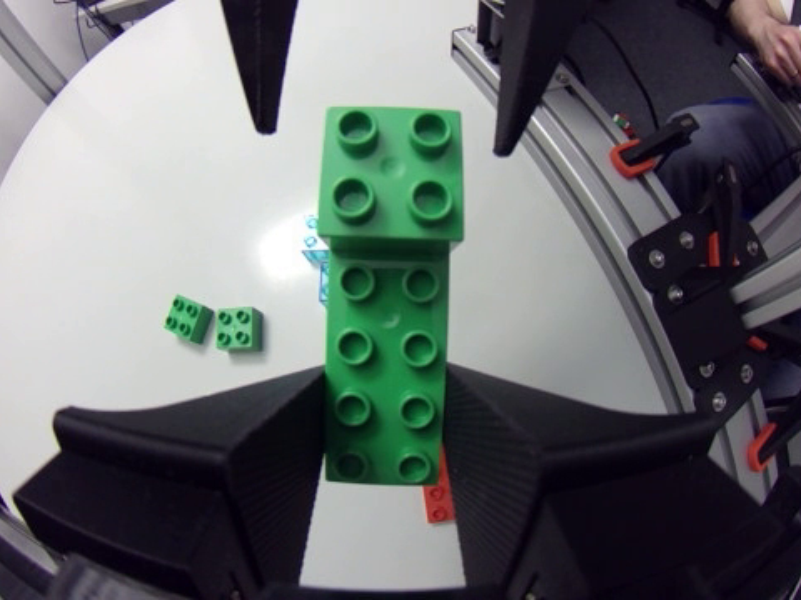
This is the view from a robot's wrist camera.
[request] More than 6.4 centimeters wide: is that true of the square green brick near (392, 175)?
A. No
B. Yes
[reply] A
[request] How far apart are the long green duplo brick near (384, 375) and the square green brick near (392, 175) in real space, point to point?
A. 5 centimeters
B. 10 centimeters
C. 20 centimeters
D. 2 centimeters
[reply] A
